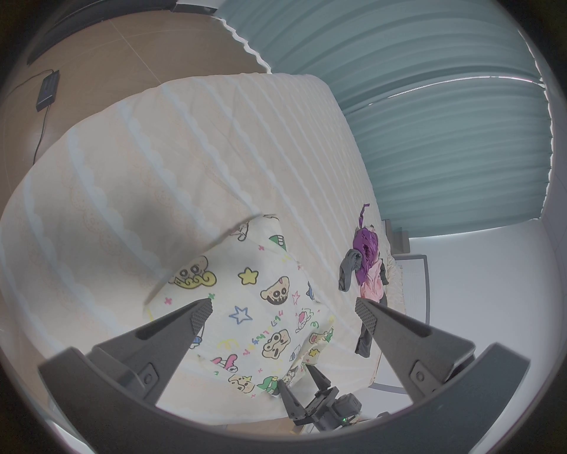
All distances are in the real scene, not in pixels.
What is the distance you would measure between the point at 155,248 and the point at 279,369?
0.788 feet

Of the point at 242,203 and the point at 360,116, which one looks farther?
the point at 360,116

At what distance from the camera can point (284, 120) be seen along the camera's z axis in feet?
1.124

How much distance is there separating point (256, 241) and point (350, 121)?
4.729ft

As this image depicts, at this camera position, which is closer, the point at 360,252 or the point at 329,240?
the point at 329,240

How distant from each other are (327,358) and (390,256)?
1.402 meters

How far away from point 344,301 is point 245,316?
42.3 cm

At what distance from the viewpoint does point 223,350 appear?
0.138m

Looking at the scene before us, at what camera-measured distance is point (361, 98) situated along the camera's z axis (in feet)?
3.005

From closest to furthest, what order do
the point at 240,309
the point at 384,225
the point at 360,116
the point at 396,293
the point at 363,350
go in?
the point at 240,309
the point at 363,350
the point at 360,116
the point at 396,293
the point at 384,225

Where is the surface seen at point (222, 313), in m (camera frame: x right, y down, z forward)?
(-0.066, 0.093, 0.147)

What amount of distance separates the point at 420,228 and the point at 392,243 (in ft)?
1.459

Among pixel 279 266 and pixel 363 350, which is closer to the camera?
pixel 279 266

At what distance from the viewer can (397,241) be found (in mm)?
1745

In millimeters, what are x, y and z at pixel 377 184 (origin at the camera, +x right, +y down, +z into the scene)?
(997, -449, 1435)

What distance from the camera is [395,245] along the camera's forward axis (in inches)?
68.68

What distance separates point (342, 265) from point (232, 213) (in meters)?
0.387

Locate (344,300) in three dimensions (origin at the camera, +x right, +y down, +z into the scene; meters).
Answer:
(0.210, 0.248, 0.469)

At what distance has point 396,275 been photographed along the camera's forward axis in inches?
50.20

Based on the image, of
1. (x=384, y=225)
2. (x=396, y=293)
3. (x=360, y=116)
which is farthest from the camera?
(x=384, y=225)

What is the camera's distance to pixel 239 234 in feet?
0.589

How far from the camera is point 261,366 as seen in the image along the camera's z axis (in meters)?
0.167

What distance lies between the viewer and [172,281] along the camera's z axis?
0.406 feet
